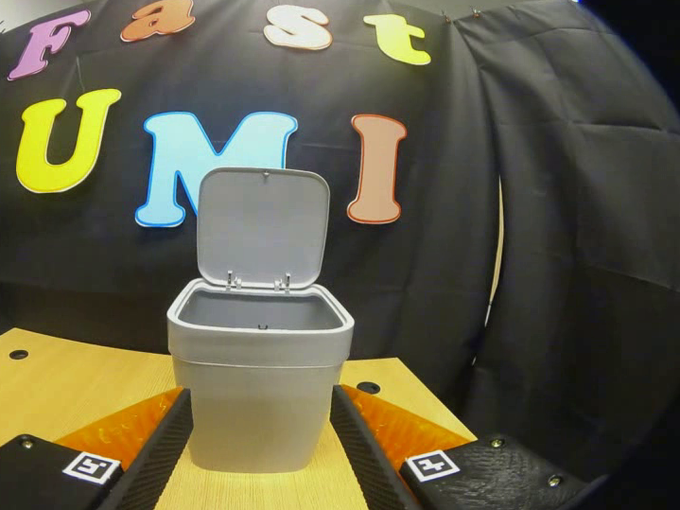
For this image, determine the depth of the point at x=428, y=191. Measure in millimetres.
746 millimetres.

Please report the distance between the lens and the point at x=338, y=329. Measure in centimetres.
28.9 centimetres.

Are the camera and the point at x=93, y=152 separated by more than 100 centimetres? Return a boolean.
False

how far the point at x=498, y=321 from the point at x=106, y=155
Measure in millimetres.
1073 millimetres.

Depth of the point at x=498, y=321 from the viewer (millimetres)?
726 millimetres.

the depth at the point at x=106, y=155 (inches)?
19.1 inches.

